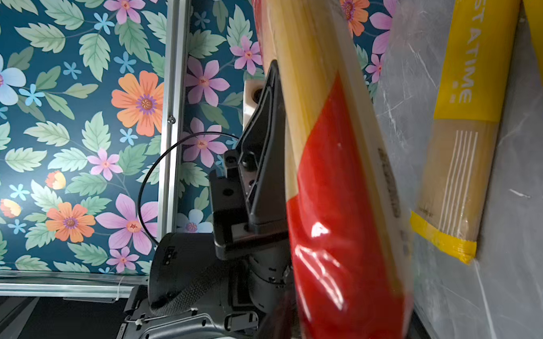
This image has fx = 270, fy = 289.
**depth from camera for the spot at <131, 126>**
24.1 in

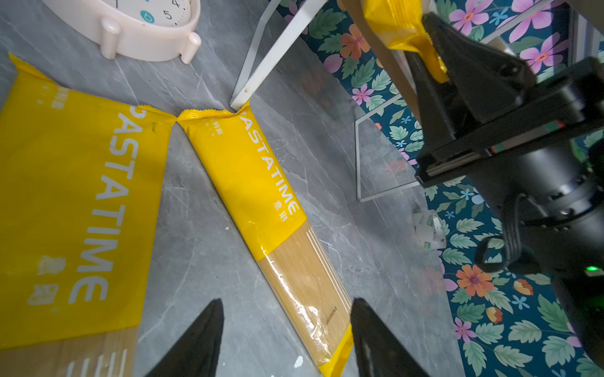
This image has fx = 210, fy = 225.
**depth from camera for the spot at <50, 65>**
5.9 in

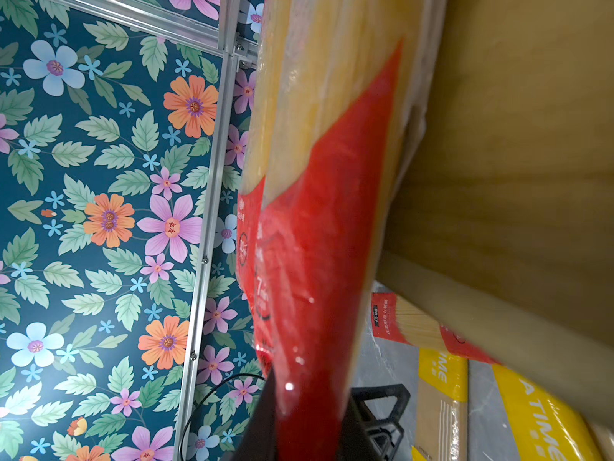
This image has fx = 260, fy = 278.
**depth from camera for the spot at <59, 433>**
21.6 in

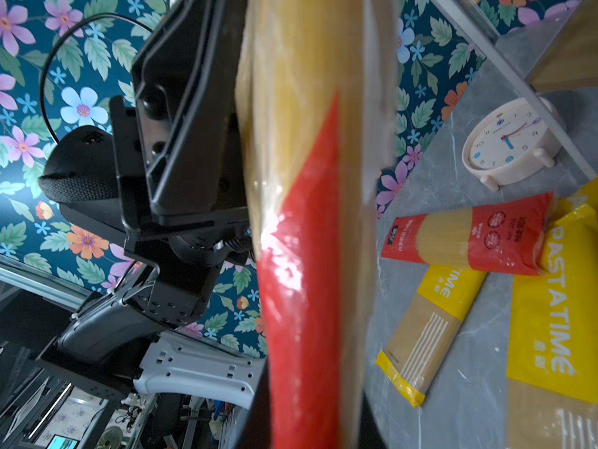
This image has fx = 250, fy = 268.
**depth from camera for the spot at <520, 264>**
10.2 in

